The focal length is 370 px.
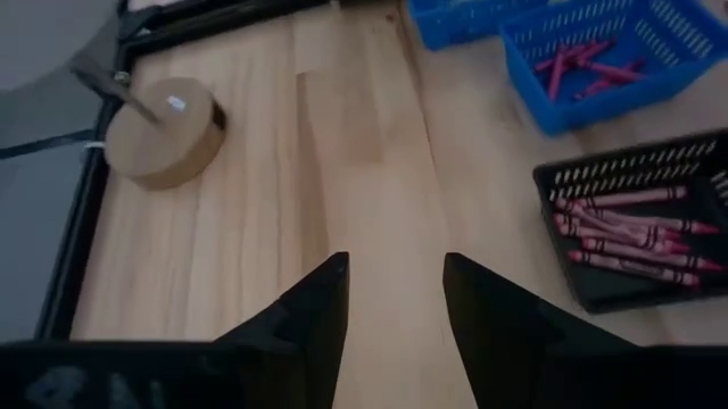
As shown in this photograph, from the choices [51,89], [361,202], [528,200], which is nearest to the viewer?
[528,200]

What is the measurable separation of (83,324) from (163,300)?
89 millimetres

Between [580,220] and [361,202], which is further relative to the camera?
[361,202]

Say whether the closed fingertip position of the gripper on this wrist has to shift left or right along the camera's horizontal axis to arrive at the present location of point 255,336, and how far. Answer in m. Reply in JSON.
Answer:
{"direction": "left", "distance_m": 0.028}

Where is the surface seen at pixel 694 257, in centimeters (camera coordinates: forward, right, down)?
(27.3, 24.5, 3.7)

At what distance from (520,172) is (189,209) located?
13.42 inches

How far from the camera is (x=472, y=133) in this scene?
1.192ft

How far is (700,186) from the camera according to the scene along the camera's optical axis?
295mm

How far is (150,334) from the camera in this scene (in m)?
0.346

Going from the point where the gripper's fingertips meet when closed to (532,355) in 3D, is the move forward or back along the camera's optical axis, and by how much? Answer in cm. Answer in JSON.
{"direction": "back", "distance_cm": 4.8}

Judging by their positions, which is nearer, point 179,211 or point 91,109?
point 179,211

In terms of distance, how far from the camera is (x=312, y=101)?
0.426m

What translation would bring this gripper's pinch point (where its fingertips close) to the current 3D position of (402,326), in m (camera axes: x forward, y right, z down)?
(0.192, 0.019, 0.078)

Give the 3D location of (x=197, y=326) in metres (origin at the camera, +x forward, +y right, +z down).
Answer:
(0.339, -0.157, 0.110)

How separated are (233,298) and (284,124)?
198 mm

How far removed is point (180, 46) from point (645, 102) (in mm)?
573

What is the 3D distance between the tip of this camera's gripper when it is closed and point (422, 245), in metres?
0.221

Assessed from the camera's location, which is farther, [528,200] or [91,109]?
[91,109]

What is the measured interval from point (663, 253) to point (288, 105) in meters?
0.385

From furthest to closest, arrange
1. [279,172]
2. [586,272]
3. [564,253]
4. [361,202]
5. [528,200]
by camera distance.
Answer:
[279,172] > [361,202] > [528,200] > [586,272] > [564,253]

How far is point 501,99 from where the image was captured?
37.3 cm

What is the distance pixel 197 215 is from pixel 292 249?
0.403ft

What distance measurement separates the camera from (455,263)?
3.83 inches

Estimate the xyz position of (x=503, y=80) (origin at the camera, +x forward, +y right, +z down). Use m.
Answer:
(0.382, 0.143, -0.134)

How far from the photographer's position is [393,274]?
0.322 m

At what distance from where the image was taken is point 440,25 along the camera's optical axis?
1.280ft

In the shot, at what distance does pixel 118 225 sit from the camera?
1.348 feet
